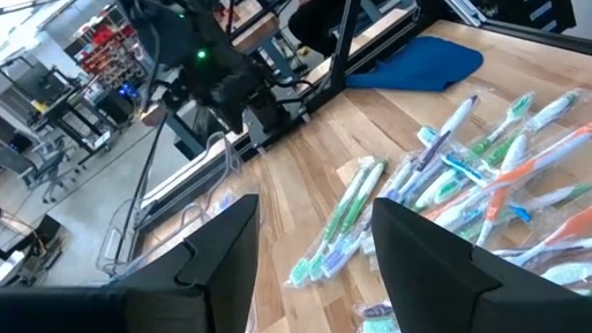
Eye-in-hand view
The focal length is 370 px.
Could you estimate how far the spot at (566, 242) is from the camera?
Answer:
296 mm.
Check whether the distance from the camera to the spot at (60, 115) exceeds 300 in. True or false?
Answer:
False.
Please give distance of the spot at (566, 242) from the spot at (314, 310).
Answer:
242 mm.
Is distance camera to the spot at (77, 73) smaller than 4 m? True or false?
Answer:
False.
